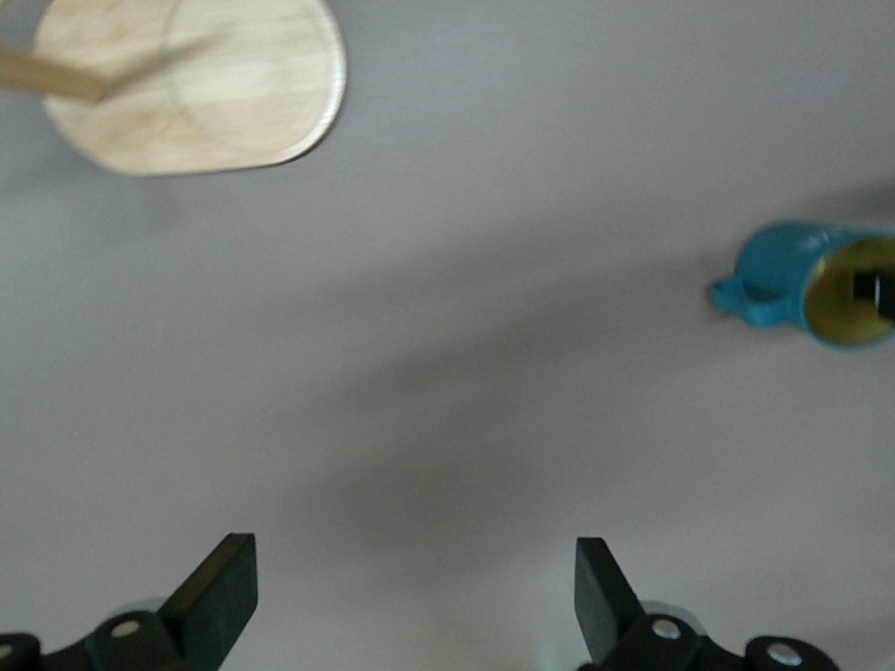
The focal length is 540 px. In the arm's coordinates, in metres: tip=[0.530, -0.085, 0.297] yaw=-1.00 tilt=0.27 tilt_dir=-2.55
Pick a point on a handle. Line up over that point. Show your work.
Handle: at (762, 311)
Spot straight below the gripper: (436, 290)
Error right in the picture ~ 0.233 m
Error up in the picture ~ -0.001 m
Picture right, in the arm's axes = (cos(yaw), sin(yaw)) = (cos(-1.00), sin(-1.00)) = (0.540, -0.841)
Picture up, in the arm's axes = (-sin(yaw), cos(yaw)) = (0.841, 0.540)
Move = error right * picture right + error up * picture up = 0.233 * (0.540, -0.841) + (-0.001) * (0.841, 0.540) = (0.125, -0.196) m
Target = tip + move = (0.530, -0.085) + (0.125, -0.196) = (0.655, -0.281) m
Distance to move = sqrt(0.125**2 + (-0.196)**2) = 0.232 m
Lined up before the move (within 0.02 m)? 0.232 >= 0.02, so no
